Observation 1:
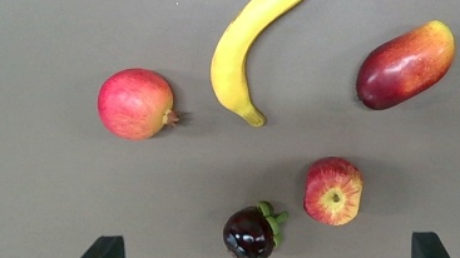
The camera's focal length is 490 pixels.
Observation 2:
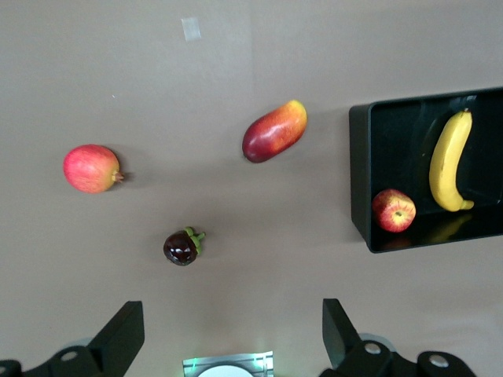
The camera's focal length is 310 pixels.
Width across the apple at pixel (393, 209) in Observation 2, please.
Just about 74 mm.

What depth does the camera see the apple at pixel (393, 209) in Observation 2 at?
513 mm from the camera.

